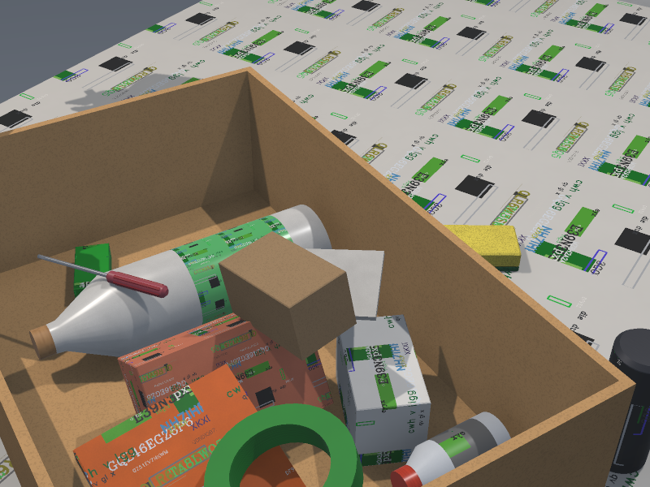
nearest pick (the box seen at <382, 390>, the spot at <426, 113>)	box seen at <382, 390>
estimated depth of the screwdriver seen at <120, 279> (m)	0.857
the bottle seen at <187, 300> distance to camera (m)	0.885
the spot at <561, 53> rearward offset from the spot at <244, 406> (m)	0.757
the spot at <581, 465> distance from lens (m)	0.683
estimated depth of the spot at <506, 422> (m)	0.812
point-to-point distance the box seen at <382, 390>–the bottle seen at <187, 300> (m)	0.226
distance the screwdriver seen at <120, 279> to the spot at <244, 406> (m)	0.212
